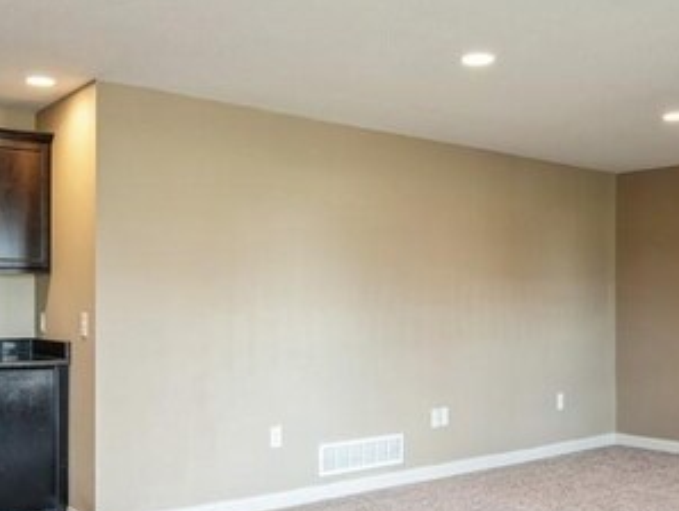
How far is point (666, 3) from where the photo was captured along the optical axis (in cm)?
334

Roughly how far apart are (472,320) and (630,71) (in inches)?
96.0

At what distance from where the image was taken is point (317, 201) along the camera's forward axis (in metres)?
5.28

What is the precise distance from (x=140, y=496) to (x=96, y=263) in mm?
1307

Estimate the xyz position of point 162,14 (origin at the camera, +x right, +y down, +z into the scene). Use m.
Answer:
(-0.74, -0.99, 3.34)

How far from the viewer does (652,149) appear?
6378 mm

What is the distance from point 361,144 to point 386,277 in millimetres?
924

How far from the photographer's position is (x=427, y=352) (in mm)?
5876

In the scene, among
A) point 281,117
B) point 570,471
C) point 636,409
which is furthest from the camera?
point 636,409

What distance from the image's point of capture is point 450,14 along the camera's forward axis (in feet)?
11.2

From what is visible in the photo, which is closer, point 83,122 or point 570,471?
point 83,122

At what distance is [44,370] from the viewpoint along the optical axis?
4.44 m

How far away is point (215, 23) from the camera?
3464 mm

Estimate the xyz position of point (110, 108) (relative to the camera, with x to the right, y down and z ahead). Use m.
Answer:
(-1.25, -0.80, 4.36)

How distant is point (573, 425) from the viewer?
7.00 meters

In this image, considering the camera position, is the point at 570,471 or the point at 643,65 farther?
the point at 570,471

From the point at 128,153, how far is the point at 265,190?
3.07ft

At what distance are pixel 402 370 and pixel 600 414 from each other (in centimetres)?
251

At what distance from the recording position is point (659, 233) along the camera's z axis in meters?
7.17

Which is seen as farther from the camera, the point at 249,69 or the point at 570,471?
the point at 570,471

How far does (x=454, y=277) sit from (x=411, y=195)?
74 centimetres

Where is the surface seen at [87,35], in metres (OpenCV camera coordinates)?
(-1.13, -0.98, 3.58)

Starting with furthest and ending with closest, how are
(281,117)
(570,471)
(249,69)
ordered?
(570,471) → (281,117) → (249,69)
